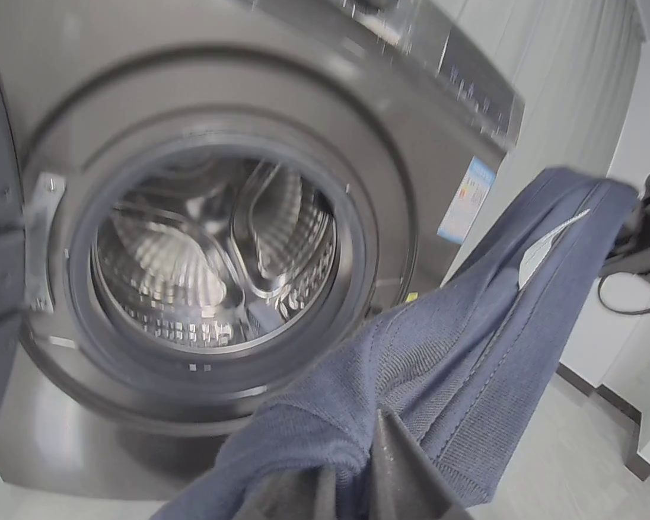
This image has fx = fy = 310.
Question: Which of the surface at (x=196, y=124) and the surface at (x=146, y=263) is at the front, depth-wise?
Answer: the surface at (x=196, y=124)

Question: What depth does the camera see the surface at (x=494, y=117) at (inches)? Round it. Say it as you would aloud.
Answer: thirteen inches

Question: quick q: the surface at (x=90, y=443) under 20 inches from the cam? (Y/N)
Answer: Y

